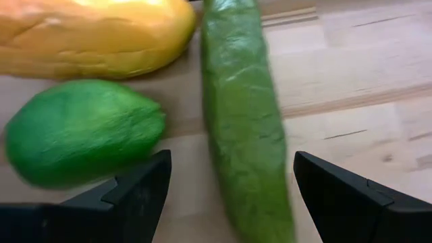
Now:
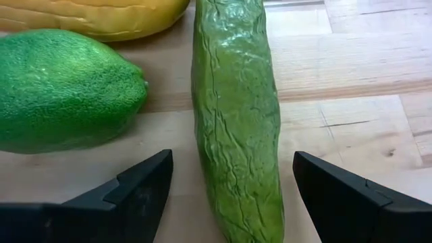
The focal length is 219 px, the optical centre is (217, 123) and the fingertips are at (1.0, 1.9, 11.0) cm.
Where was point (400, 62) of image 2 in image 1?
[393, 71]
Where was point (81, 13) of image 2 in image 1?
[100, 60]
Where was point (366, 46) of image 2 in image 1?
[361, 58]
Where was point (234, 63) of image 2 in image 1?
[242, 97]
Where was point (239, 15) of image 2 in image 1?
[242, 50]
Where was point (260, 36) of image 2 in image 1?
[264, 67]
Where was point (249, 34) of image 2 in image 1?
[253, 67]
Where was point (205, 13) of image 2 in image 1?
[212, 51]
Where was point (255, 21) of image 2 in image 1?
[257, 53]
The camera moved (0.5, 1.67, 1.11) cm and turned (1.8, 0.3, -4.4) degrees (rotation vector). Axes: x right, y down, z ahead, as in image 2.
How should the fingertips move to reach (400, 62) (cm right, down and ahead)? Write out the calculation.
Match in image 1: (393, 71)
Lens distortion: small
With the camera's turn undone = (393, 71) rotated by (-1.8, -0.3, 4.4) degrees = (393, 92)
Shift in y = 92 - 62 = 30 px
Pixels from centre = 92 - 123 = -31 px
Depth = (focal length * move down - pixels from centre * move ahead) / shift = (219 * 1.67 - (-31) * 1.11) / 30 = (365.73 - (-34.41)) / 30 = 400.14 / 30 = 13.3 cm
Right of the camera ~ 11.3 cm
Down from the camera ~ -3.7 cm
Offset = (right, down, depth) - fingertips = (11.3, -3.7, 13.3) - (1.0, 1.9, 11.0) = (10.3, -5.6, 2.3) cm
Between the fingers? no
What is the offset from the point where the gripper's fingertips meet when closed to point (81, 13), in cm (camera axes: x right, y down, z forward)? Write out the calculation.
Match in image 1: (100, 60)
Lens distortion: small
With the camera's turn undone = (100, 60) rotated by (-1.8, -0.3, 4.4) degrees = (104, 58)
Shift in y = 58 - 13 = 45 px
Pixels from centre = 58 - 123 = -65 px
Depth = (focal length * move down - pixels from centre * move ahead) / shift = (219 * 1.67 - (-65) * 1.11) / 45 = (365.73 - (-72.15)) / 45 = 437.88 / 45 = 9.7 cm
Right of the camera = (x - centre x) * depth / focal length = (81 - 217) * 9.7 / 219 = -6.0 cm
Down from the camera = (y - centre y) * depth / focal length = (13 - 123) * 9.7 / 219 = -4.9 cm
Offset = (right, down, depth) - fingertips = (-6.0, -4.9, 9.7) - (1.0, 1.9, 11.0) = (-7.0, -6.8, -1.3) cm
Between the fingers? no
